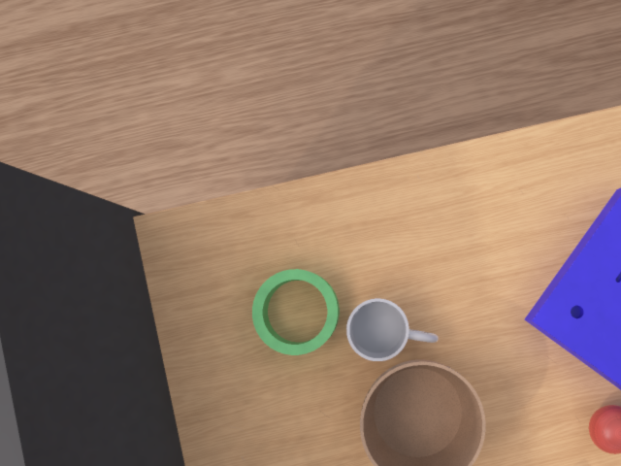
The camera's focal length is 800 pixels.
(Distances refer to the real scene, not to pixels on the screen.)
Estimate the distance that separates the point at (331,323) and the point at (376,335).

2.7 inches

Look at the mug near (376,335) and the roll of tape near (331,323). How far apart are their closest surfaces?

0.5 inches

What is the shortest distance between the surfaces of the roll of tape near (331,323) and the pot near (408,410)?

2.9 inches

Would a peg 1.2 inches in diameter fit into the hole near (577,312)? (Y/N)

N

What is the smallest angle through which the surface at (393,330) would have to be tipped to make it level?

0 deg

